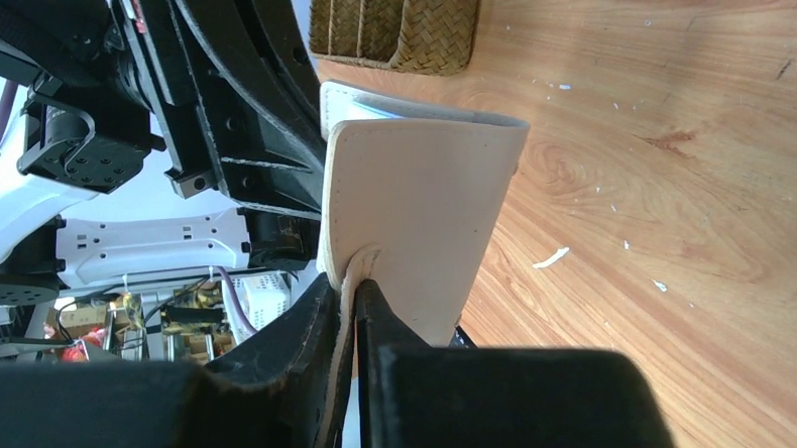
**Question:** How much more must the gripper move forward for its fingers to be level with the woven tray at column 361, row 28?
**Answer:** 296 millimetres

